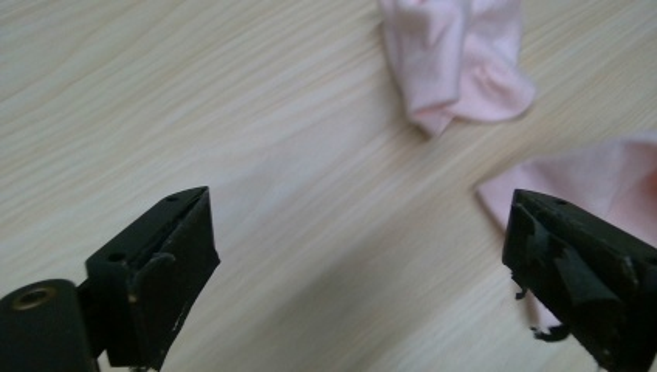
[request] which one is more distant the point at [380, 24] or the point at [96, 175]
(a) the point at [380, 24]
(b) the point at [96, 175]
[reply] a
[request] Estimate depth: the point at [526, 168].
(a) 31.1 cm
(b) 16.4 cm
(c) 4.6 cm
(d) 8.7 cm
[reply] b
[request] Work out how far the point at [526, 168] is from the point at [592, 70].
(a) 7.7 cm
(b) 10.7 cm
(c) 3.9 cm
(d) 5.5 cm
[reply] a
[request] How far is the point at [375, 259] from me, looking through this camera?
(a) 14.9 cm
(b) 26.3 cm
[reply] a
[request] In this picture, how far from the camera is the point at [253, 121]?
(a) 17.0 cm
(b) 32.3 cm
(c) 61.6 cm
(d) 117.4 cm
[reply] a
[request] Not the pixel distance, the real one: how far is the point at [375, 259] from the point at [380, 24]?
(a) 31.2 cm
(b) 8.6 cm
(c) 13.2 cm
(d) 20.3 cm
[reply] c
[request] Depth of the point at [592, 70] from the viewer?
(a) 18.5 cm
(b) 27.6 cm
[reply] a
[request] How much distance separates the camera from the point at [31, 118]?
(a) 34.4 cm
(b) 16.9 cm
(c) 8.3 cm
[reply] b
